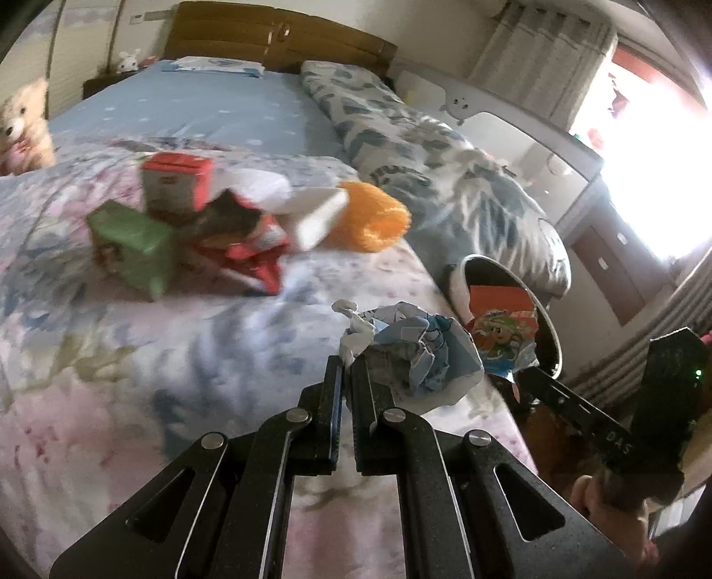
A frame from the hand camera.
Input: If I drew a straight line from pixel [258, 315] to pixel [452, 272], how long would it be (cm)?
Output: 24.0
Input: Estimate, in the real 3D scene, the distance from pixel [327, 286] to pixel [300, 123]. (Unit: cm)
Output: 77.7
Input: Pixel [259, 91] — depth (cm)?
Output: 95.2
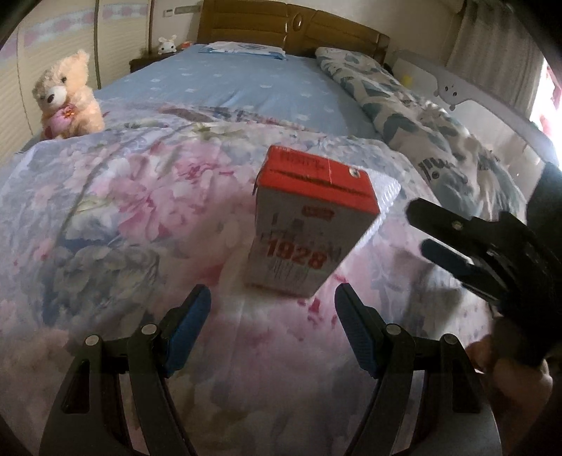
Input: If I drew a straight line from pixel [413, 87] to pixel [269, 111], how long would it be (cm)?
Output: 144.9
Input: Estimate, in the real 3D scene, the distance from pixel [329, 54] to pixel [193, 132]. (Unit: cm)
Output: 169.7
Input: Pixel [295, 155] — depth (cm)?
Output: 8.6
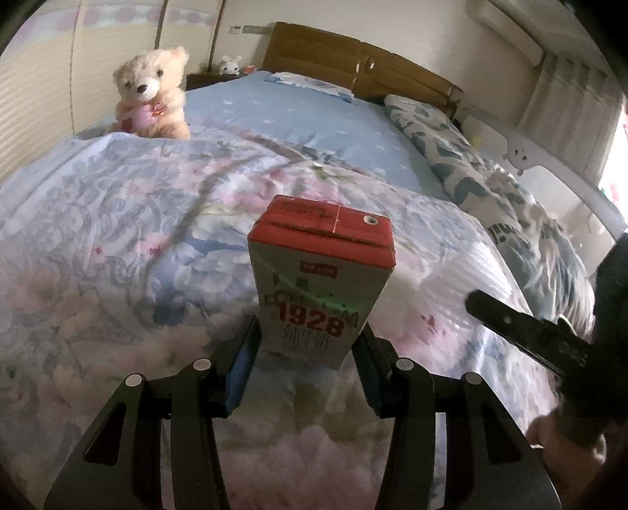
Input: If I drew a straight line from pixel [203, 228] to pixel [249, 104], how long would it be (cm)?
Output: 82.6
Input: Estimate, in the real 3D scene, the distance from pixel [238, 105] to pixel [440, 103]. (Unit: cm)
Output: 185.1
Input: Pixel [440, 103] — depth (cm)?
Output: 156.6
